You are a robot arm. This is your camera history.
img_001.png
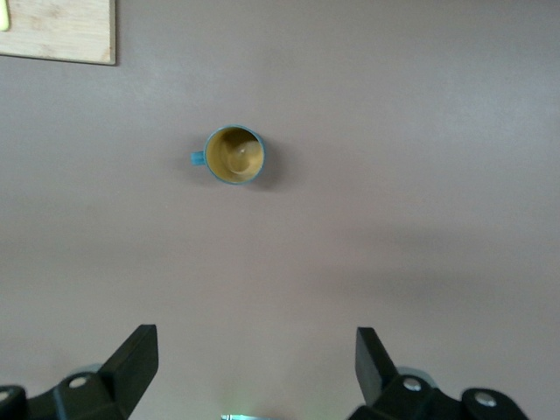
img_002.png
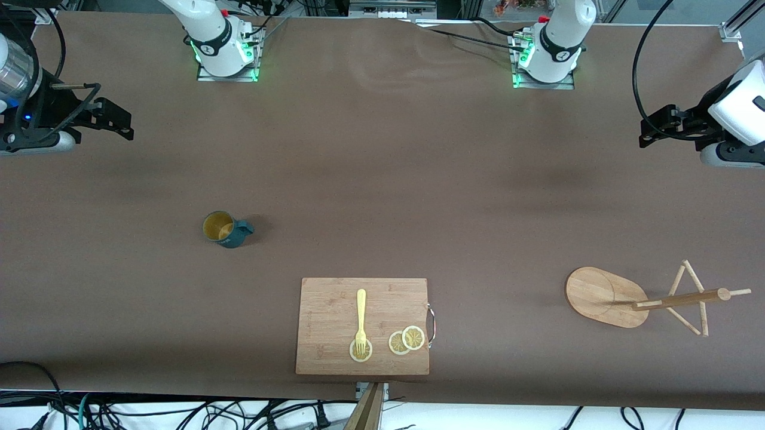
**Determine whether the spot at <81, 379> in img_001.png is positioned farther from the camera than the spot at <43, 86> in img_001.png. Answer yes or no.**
No

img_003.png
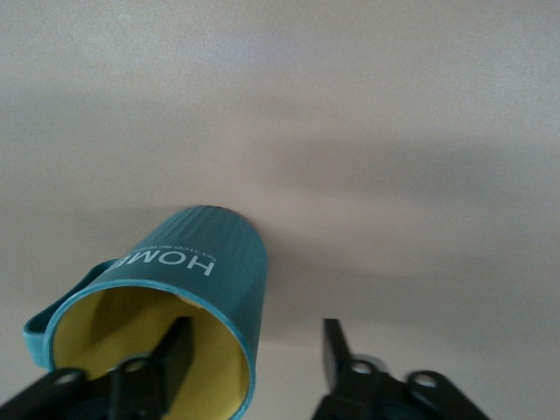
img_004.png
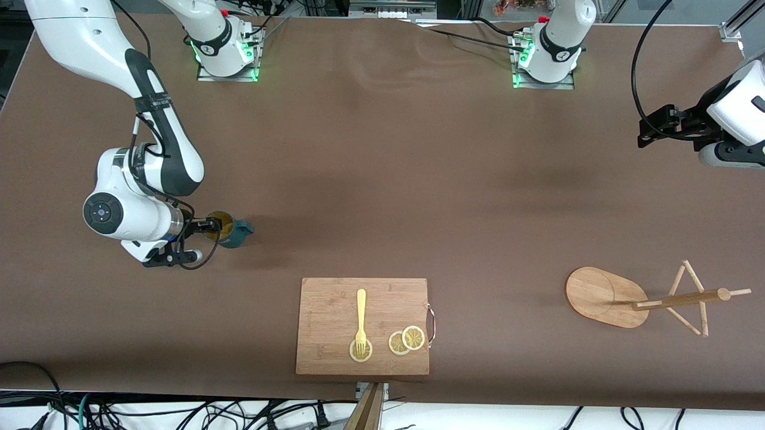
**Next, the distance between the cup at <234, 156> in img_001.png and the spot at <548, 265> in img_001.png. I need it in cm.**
58

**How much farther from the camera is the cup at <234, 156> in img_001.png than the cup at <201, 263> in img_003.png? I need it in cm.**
41

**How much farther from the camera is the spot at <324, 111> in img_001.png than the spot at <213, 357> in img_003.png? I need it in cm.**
35

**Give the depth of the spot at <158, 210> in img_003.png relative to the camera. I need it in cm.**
21

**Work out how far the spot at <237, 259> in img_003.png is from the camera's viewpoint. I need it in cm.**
17

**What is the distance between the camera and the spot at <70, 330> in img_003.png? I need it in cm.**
14

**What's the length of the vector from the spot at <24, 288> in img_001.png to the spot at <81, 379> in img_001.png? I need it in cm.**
65

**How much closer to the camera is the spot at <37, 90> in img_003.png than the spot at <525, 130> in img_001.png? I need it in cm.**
35

